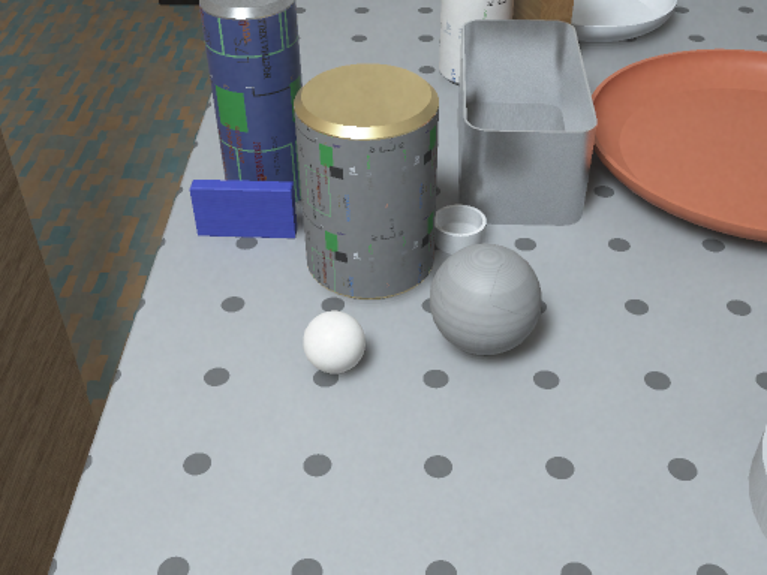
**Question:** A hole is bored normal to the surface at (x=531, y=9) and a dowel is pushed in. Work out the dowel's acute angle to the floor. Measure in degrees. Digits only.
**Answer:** 0

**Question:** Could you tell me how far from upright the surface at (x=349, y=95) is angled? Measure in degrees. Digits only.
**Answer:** 90

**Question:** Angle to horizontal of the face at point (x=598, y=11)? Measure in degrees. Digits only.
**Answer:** 0

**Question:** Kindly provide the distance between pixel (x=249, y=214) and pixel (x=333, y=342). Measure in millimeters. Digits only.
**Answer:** 131

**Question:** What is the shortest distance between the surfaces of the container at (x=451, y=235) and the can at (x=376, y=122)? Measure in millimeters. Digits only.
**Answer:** 4

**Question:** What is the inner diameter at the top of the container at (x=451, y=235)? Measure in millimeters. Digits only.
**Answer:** 27

